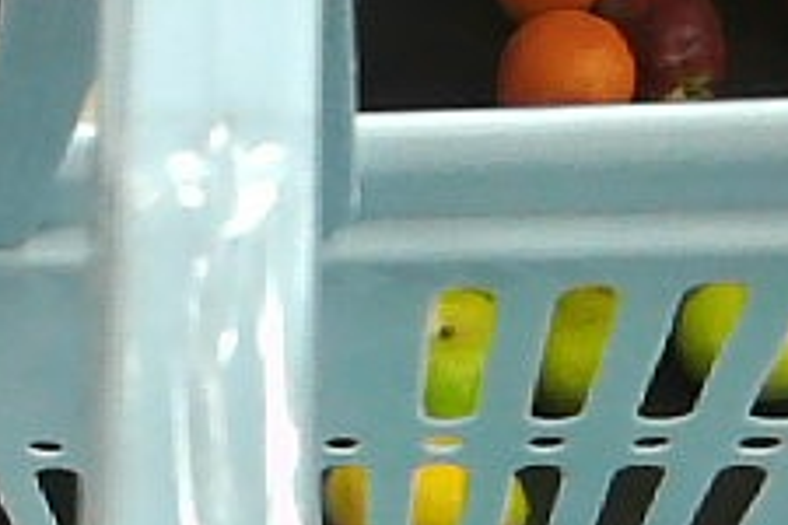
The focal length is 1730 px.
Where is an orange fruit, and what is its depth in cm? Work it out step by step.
Position in the image: (565, 57)
Edge pixels: (502, 57), (632, 57)
Size in pixels = 632 − 502 = 130 px
Actual size ≈ 6.8 cm
Depth = focal length × actual size / size in pixels = 1730 × 6.8 / 130 = 90.5 cm
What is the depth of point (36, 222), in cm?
22.1
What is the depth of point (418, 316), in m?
0.236
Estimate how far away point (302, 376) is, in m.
0.101
